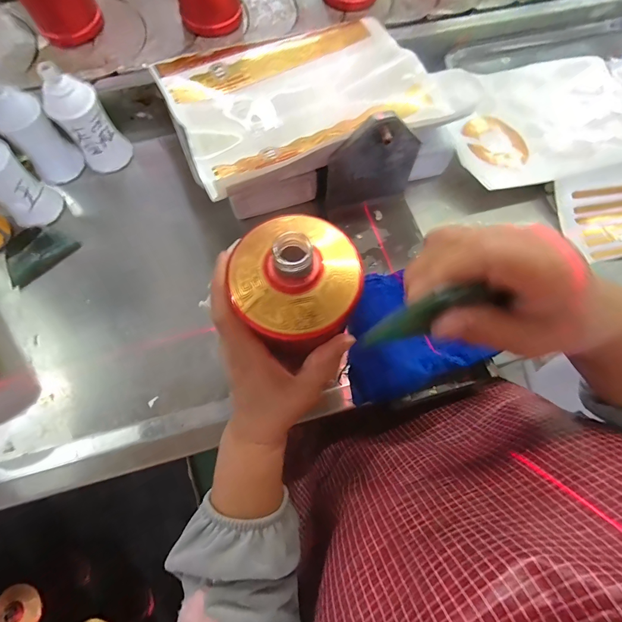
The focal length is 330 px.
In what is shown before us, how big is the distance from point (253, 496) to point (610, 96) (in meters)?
0.684

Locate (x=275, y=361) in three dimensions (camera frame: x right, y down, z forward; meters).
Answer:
(-0.026, 0.037, 0.243)

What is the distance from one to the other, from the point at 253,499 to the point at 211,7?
62.4 cm

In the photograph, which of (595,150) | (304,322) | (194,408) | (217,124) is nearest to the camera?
(304,322)

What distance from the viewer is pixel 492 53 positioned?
1.630 ft

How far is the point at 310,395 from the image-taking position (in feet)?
0.803

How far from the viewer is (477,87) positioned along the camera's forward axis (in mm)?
482

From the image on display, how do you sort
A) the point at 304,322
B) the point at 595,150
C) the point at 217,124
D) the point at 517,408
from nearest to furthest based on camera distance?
1. the point at 304,322
2. the point at 517,408
3. the point at 217,124
4. the point at 595,150

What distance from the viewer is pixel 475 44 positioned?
488 mm

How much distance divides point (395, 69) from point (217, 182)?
0.921ft

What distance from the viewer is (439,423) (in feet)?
1.093

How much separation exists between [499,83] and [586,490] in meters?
0.538

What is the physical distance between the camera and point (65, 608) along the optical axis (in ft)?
2.341

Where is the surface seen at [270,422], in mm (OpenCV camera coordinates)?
(-31, 84, 251)

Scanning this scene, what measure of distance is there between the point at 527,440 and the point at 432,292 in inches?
6.65

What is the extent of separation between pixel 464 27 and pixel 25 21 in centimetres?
63.4

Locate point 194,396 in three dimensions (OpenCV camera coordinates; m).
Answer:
(-0.122, 0.089, 0.350)

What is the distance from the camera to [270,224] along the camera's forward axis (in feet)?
0.756

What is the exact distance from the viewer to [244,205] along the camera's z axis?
1.359 feet

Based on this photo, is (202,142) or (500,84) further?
(500,84)

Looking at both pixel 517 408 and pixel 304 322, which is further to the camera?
pixel 517 408

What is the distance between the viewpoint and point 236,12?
0.490m

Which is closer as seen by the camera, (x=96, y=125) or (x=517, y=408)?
(x=517, y=408)
